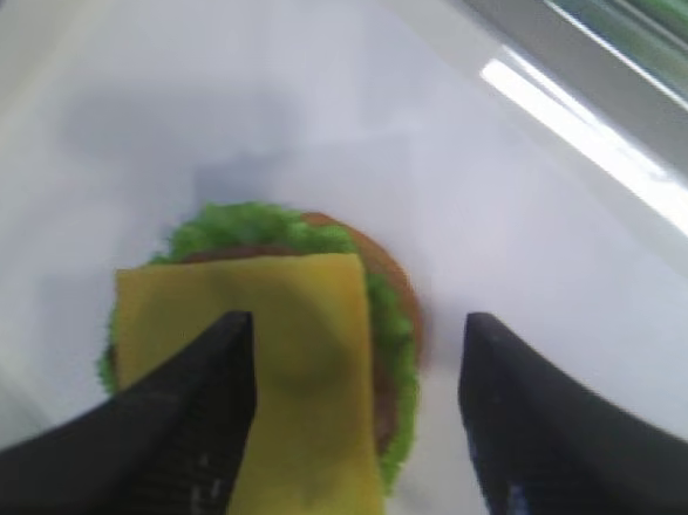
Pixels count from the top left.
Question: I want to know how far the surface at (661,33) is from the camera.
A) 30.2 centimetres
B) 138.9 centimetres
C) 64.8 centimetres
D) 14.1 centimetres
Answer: D

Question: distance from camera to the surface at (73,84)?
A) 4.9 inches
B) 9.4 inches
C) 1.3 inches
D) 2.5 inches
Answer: B

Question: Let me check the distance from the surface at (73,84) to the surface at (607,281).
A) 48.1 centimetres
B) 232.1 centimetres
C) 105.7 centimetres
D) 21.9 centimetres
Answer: D

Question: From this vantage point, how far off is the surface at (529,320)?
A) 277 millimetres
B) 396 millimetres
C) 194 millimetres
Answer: C

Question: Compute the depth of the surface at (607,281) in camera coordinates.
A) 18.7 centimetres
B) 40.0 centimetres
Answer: A

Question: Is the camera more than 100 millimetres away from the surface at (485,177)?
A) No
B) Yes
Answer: B

